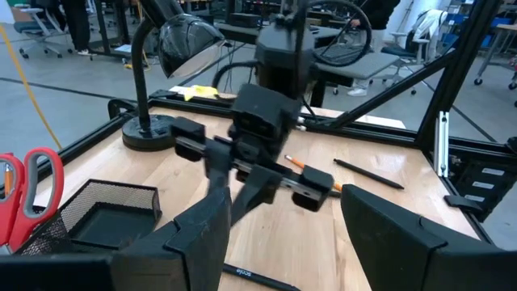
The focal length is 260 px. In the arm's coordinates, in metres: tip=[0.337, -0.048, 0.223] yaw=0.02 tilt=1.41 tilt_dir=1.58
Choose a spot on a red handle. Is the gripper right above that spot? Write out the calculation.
Red handle: pixel (29, 218)
Where the gripper would land: below the image
Offset right in the image ≈ -0.222 m
Offset up in the image ≈ 0.098 m
Image right, in the arm's axes = (cos(yaw), sin(yaw)) = (cos(0.02), sin(0.02)) = (1.000, 0.020)
Image up, in the arm's axes = (-sin(yaw), cos(yaw)) = (-0.020, 1.000)
Move = offset right · image right + offset up · image up = -0.222 · (1.000, 0.020) + 0.098 · (-0.020, 1.000) = (-0.224, 0.094) m
New position = tip + move = (0.337, -0.048) + (-0.224, 0.094) = (0.113, 0.046) m
Length of the move = √((-0.224)² + 0.094²) = 0.243 m
Lined up (within 0.02 m)? 0.243 ≥ 0.02, so no
